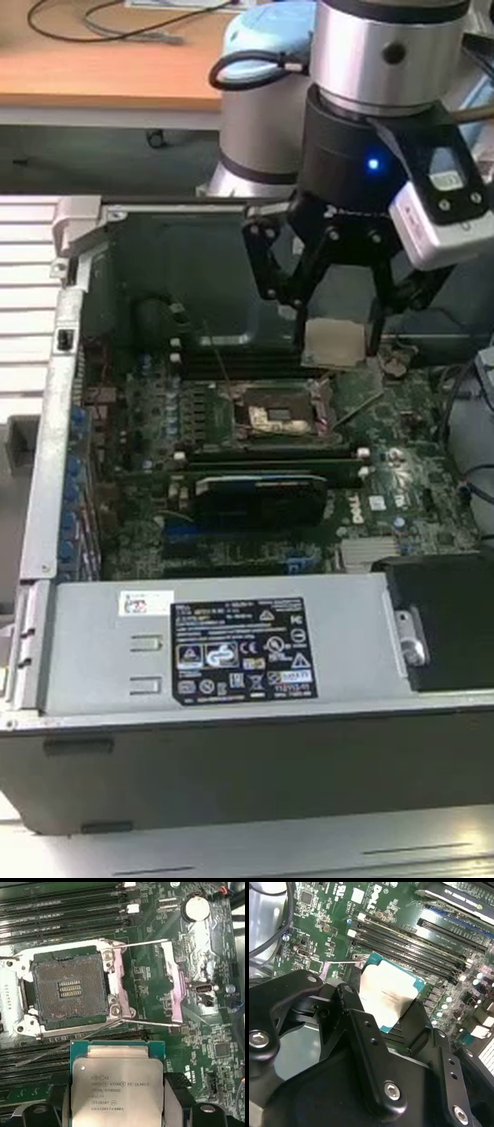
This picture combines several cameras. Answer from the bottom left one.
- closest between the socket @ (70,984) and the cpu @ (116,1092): The cpu.
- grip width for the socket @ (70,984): 2.3in.
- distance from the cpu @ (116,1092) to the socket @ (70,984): 5.3in.
